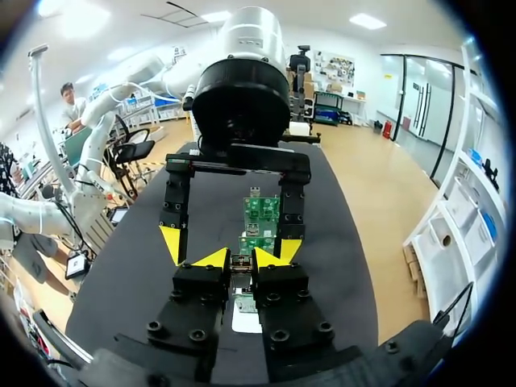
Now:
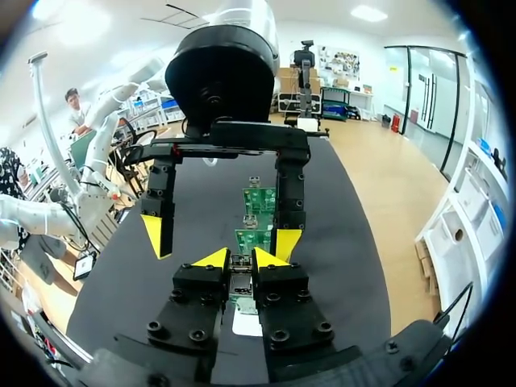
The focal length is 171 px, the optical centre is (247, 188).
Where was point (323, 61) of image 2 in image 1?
[318, 66]
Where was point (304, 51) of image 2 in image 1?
[300, 55]
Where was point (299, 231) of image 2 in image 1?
[299, 241]
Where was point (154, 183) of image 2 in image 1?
[172, 197]
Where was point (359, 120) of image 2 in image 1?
[350, 125]
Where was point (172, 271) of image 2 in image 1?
[172, 270]
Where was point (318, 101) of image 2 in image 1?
[311, 106]
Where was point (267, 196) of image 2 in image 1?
[265, 204]
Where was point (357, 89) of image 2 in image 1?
[350, 94]
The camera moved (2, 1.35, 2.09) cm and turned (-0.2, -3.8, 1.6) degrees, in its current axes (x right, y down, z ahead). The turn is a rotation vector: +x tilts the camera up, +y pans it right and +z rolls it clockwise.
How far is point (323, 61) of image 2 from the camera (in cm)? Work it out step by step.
Same point in image 1: (318, 66)
Lens distortion: too large to triangulate
Depth by eye ≈ 284.3 cm
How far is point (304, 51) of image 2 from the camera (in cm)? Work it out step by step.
Same point in image 1: (300, 55)
Lens distortion: too large to triangulate
Depth by eye ≈ 163.5 cm
